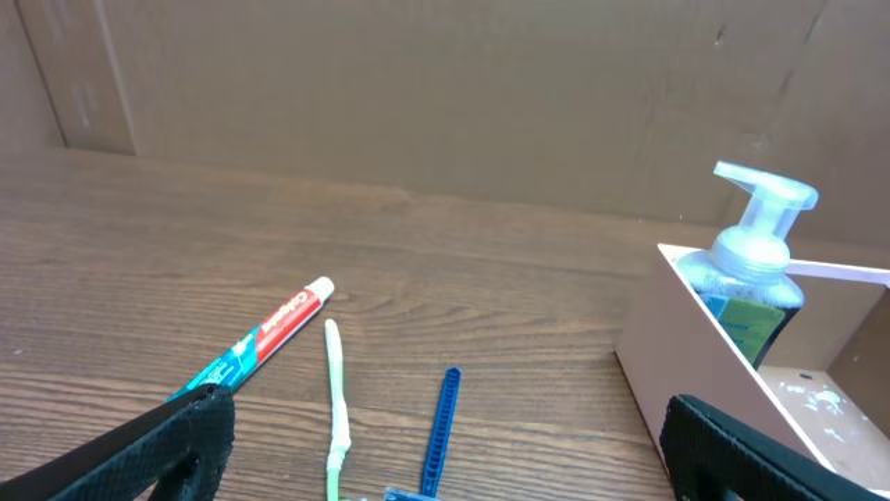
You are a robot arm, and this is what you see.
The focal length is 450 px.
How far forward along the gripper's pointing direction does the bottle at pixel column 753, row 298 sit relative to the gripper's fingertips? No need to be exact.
7 inches
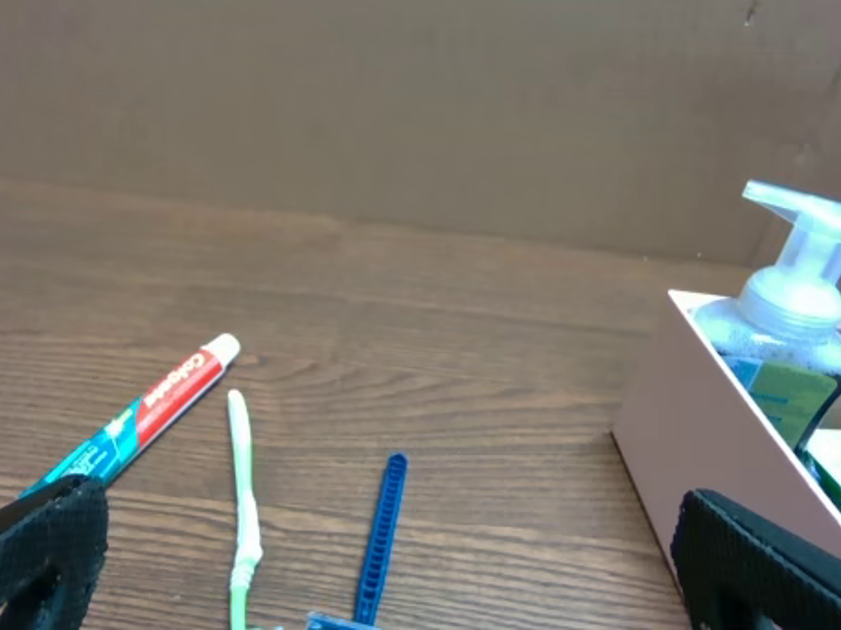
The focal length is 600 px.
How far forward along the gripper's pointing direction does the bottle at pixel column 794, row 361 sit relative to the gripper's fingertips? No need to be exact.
7 inches
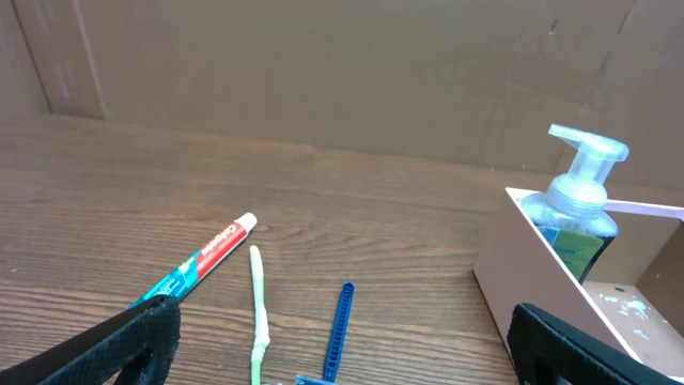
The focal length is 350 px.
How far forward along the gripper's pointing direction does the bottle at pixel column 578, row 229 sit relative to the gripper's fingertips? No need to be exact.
7 inches
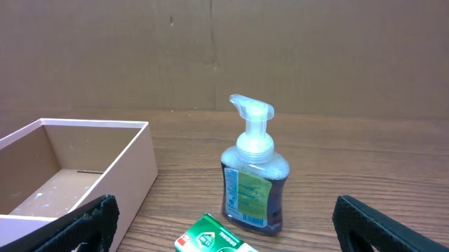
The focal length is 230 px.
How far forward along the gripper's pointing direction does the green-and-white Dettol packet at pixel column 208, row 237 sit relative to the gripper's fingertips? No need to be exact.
4 inches
